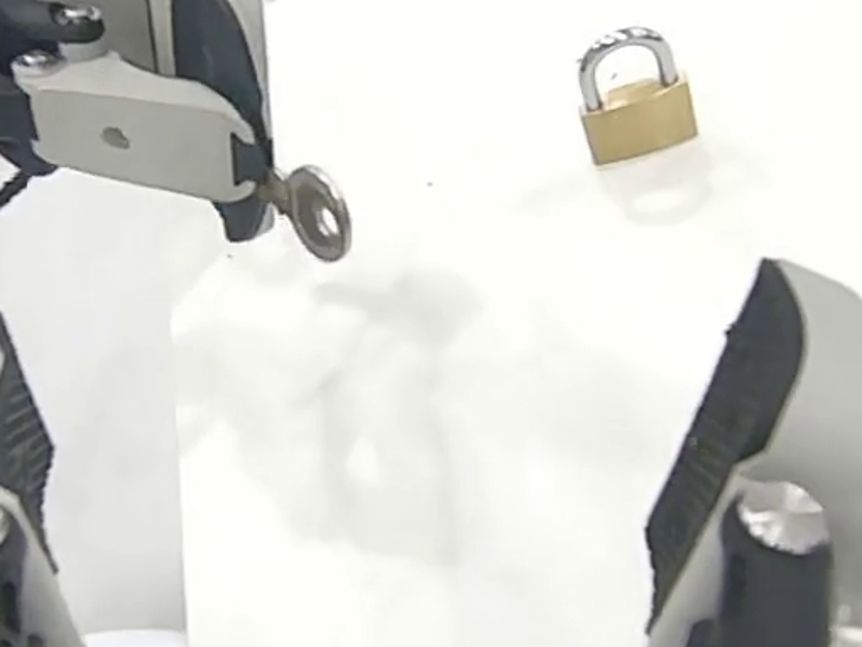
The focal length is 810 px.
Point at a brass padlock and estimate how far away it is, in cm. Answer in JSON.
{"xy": [638, 119], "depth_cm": 33.9}
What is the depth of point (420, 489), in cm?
30.8
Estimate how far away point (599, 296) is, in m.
0.322
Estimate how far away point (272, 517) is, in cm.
33.1
